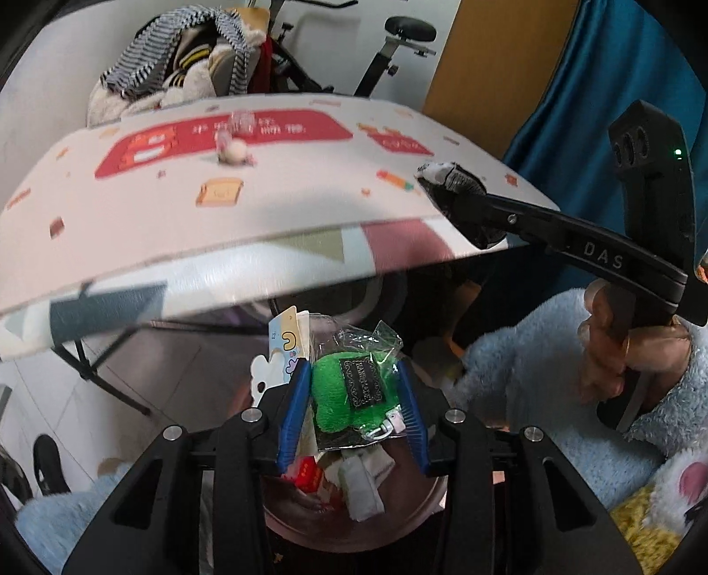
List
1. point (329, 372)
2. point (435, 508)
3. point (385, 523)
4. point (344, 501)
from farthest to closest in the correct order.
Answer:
1. point (344, 501)
2. point (385, 523)
3. point (435, 508)
4. point (329, 372)

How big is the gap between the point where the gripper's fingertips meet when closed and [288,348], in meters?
0.040

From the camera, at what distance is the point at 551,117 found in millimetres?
470

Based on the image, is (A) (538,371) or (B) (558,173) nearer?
(A) (538,371)

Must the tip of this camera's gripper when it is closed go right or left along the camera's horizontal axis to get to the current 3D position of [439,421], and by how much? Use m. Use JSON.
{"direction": "right", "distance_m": 0.027}

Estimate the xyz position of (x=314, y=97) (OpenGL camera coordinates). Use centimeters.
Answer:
(-8.5, 44.7, -49.8)

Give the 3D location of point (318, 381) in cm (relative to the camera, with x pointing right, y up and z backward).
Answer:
(-1.4, -3.7, -10.9)

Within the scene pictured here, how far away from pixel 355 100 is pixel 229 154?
18.41 inches

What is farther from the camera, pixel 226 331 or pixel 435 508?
pixel 226 331

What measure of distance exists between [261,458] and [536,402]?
0.953 ft

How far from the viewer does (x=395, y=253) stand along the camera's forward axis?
8.63 inches

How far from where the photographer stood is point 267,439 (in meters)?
0.067

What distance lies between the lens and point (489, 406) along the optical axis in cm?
36.4

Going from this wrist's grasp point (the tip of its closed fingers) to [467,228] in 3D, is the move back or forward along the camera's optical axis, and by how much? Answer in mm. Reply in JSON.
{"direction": "forward", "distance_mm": 32}

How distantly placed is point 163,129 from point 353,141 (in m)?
0.310

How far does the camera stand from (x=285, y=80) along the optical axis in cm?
92.0

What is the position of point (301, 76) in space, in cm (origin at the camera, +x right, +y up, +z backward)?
(-22.0, 95.0, -89.2)

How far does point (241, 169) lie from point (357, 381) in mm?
242

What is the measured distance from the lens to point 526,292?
54.3 centimetres

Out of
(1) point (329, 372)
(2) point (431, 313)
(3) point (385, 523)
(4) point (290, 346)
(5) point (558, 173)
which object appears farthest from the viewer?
(2) point (431, 313)

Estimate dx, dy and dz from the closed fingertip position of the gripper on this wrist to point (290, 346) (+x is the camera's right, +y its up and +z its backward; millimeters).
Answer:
(-34, 5, -18)

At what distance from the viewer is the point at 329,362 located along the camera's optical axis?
0.115m

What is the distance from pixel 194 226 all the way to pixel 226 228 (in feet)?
0.091

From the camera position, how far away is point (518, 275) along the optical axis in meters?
0.567

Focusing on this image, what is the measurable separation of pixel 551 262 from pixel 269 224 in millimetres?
552

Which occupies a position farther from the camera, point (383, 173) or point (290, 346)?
point (383, 173)

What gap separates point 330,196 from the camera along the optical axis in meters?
0.239
